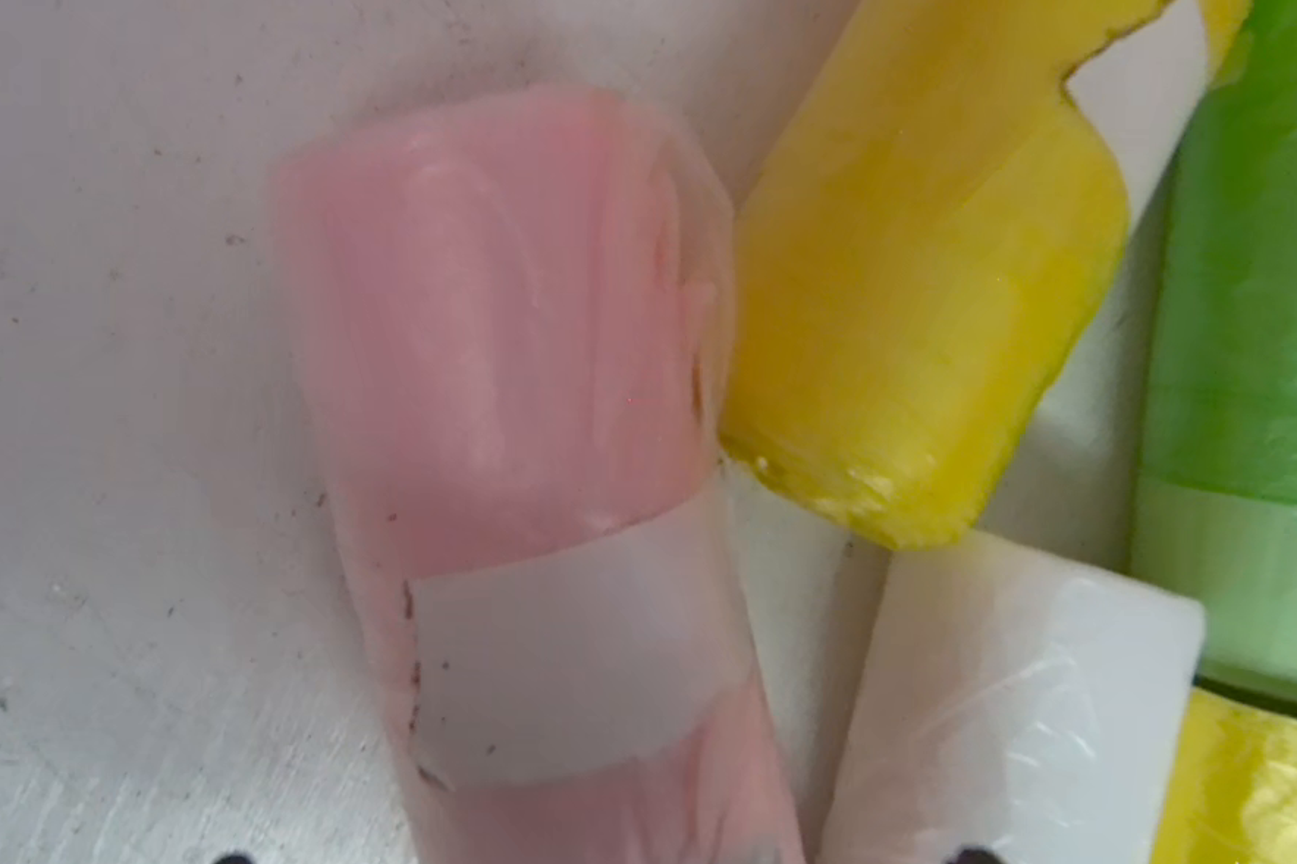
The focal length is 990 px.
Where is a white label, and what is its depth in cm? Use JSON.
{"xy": [580, 653], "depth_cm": 11.0}
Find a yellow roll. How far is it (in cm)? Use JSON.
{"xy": [972, 151], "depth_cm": 12.8}
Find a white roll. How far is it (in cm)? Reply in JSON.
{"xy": [1030, 659], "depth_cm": 13.9}
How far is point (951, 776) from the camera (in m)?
0.14
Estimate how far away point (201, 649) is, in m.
0.14
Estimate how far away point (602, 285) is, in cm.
11.1
